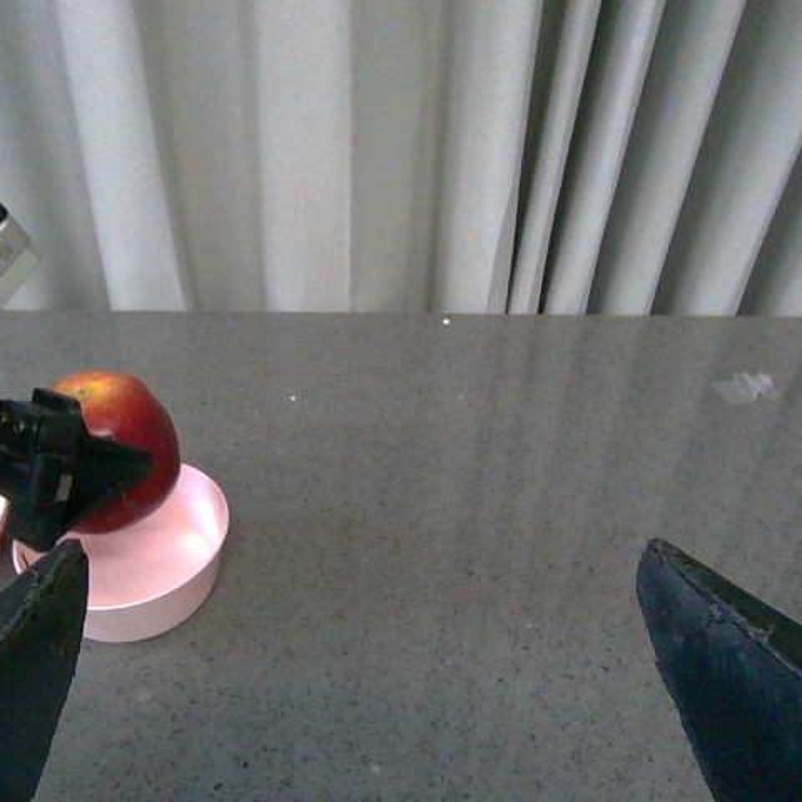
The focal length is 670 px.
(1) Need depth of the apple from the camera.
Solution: Approximately 34.6cm
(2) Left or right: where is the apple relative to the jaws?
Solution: Left
